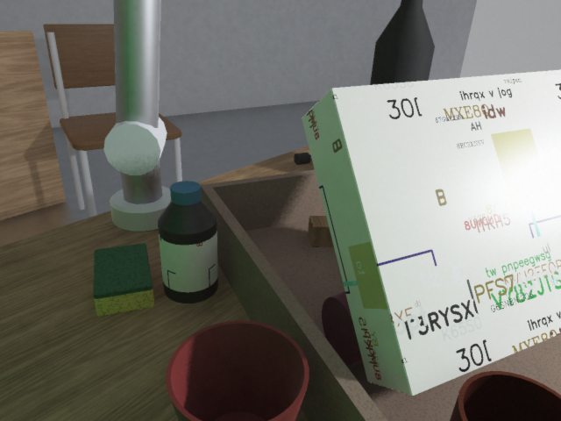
The camera sees the sponge at pixel [122, 280] at a depth of 45.0cm.
From the lens, the surface at [378, 124] is about 31.6cm away.
From the camera's viewpoint, the closer of the bottle at pixel [188, 246] and the cube at pixel [319, 231] is the bottle.
Compared with the surface at [516, 252], the surface at [47, 192] is farther from the lens by 182.9cm.
In camera coordinates, the surface at [12, 133] has a depth of 196.2cm.
The surface at [173, 402] has a depth from the camera of 26.1cm.
Seen from the camera, the surface at [60, 26] lies at a depth of 183.3cm.
As the crow flies, the cube at pixel [319, 231] to the surface at [60, 26] is 178.2cm.
